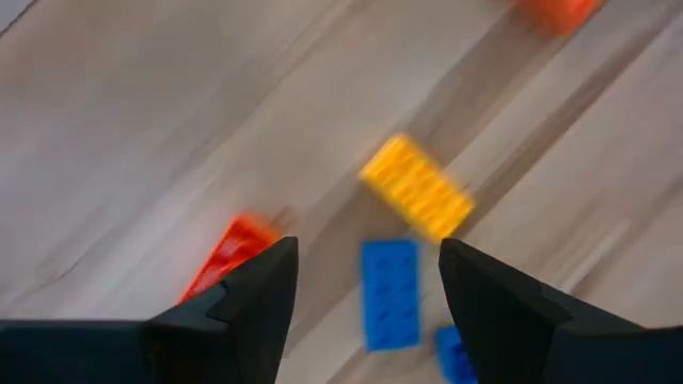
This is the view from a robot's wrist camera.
Answer left or right: which side of the blue block at [390, 293] is the hand on in the photo? Answer: left
Relative to the red-orange block at [229, 254], where is the blue block at [390, 293] along the camera's left/right, up/down and forward/back axes? Report lengths in cm. Answer: right by 9.4 cm, down by 2.7 cm, forward by 1.4 cm
Is the yellow block at [416, 200] situated farther than 8 cm from the tips of the gripper's fingers, straight-line? Yes or no? Answer: yes
